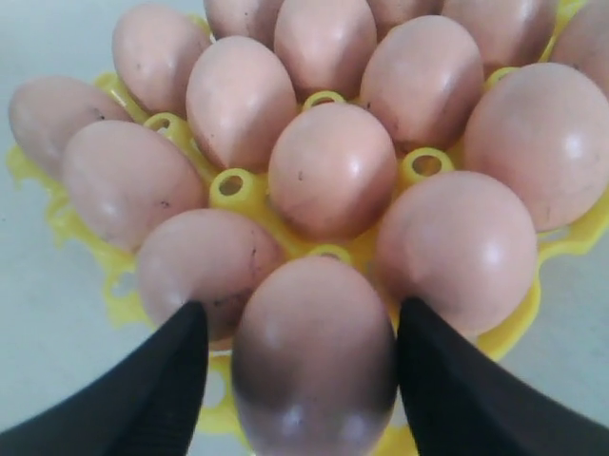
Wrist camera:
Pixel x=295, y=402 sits 3.8 in from the camera.
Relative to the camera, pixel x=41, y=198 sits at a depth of 10.0 in.
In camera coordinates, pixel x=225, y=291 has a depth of 4.9 in.
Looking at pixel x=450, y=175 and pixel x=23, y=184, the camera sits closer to pixel x=450, y=175.
